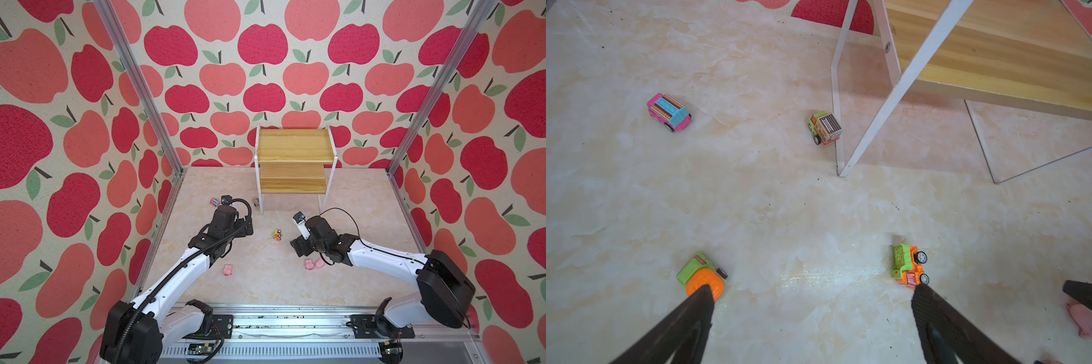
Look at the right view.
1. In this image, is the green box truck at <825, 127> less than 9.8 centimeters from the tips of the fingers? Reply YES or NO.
NO
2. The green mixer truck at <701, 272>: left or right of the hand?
To bring the tool in line with the green mixer truck at <701, 272>, nudge it left.
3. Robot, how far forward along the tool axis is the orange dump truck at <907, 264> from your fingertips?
Along the tool axis, the orange dump truck at <907, 264> sits beyond the tool tip by 10.9 centimeters.
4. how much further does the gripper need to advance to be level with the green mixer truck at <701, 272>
The forward offset of the green mixer truck at <701, 272> from the gripper's fingertips along the tool axis is 7.1 centimeters.
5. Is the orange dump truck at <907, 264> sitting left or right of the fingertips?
Relative to the end effector, the orange dump truck at <907, 264> falls on the right.
